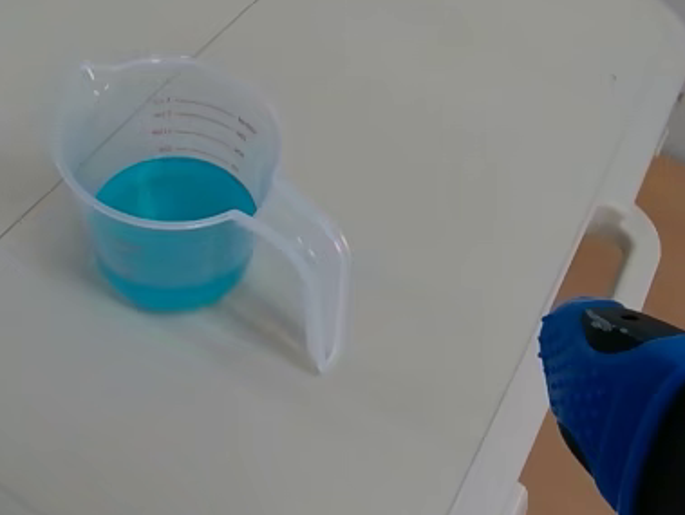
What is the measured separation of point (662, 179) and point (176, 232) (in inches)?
24.75

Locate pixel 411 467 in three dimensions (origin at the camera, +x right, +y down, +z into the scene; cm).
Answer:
(3.0, 9.2, 30.5)

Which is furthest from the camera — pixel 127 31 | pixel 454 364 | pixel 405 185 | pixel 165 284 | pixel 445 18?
pixel 445 18

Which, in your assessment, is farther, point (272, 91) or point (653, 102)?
point (653, 102)

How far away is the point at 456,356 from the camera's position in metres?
0.34

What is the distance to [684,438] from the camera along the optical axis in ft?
0.28

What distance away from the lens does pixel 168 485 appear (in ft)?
0.94

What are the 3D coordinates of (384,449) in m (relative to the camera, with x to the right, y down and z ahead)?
(0.018, 0.084, 0.308)

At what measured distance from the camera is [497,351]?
0.34 m

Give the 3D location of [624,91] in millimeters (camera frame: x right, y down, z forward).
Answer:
(182, -107, 468)

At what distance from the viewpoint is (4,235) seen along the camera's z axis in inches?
13.56

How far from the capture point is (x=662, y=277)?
0.68 metres

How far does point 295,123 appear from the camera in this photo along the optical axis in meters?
0.41

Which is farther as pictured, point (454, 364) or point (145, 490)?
point (454, 364)

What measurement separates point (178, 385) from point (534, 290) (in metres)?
0.19

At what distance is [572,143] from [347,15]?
0.551 ft

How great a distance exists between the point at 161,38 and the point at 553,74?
0.821 ft

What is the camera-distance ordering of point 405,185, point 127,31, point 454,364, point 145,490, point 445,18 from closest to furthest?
point 145,490, point 454,364, point 405,185, point 127,31, point 445,18

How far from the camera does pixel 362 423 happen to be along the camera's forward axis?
313 mm

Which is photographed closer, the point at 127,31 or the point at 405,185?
the point at 405,185

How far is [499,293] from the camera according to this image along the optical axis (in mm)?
365

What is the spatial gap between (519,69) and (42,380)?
1.125ft

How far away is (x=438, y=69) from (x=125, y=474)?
1.014ft
